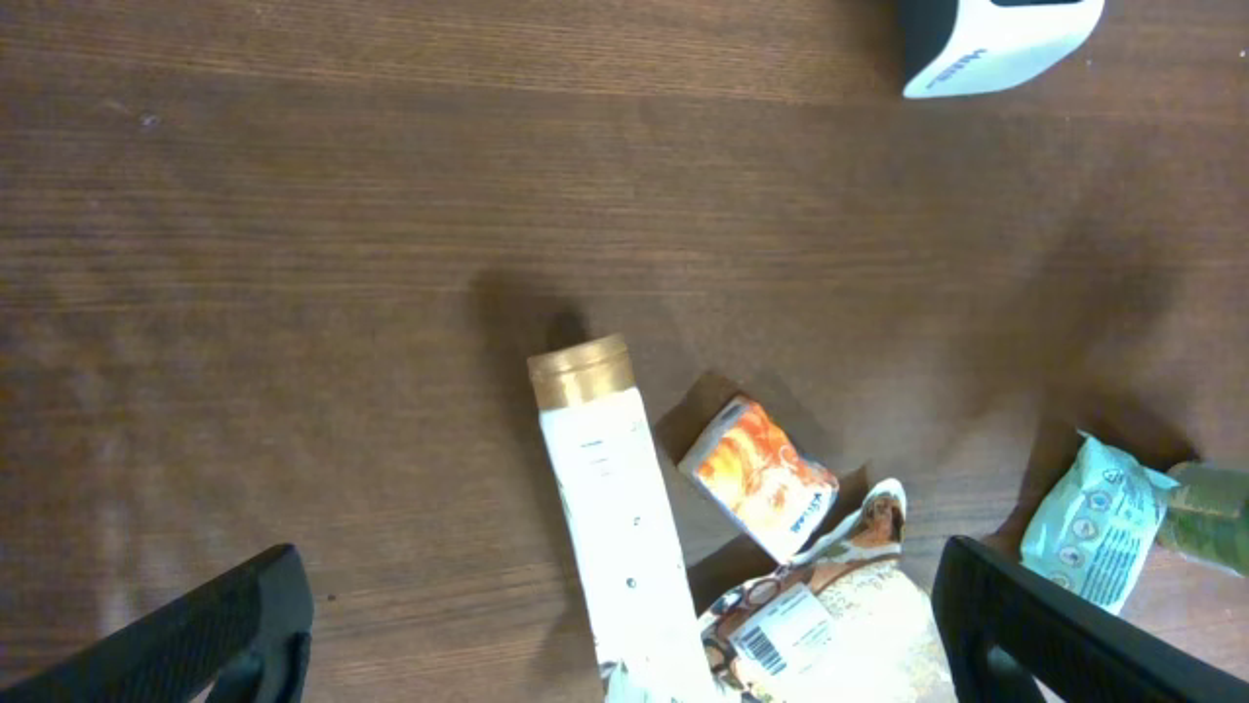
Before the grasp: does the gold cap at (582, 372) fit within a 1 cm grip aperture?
No
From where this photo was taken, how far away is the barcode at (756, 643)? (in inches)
12.6 in
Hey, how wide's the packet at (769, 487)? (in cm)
5.0 cm
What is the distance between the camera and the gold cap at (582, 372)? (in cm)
28.2 cm
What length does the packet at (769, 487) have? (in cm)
7.9 cm
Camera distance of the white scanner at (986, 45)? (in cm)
31.7 cm
